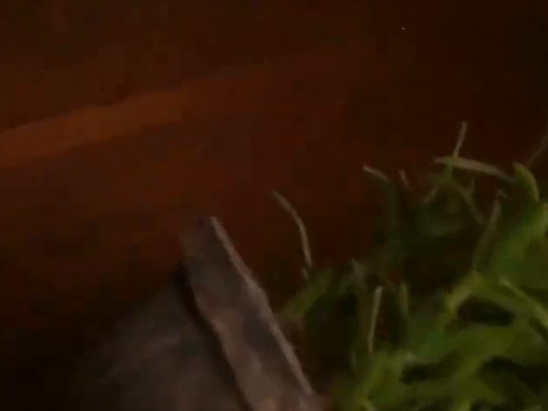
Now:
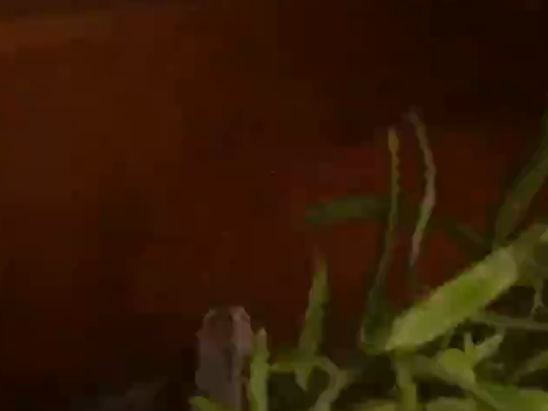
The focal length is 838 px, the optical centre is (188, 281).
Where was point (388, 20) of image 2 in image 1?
[505, 53]
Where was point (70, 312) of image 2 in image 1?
out of view
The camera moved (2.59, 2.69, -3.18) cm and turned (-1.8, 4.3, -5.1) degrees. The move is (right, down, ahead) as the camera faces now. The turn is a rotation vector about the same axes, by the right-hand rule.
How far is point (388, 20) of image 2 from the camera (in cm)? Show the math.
Match in image 1: (505, 53)
Lens distortion: too large to triangulate
Depth ~ 41.5 cm
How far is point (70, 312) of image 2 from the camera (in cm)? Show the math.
Match in image 1: out of view, so can't triangulate
Depth ~ 24.2 cm
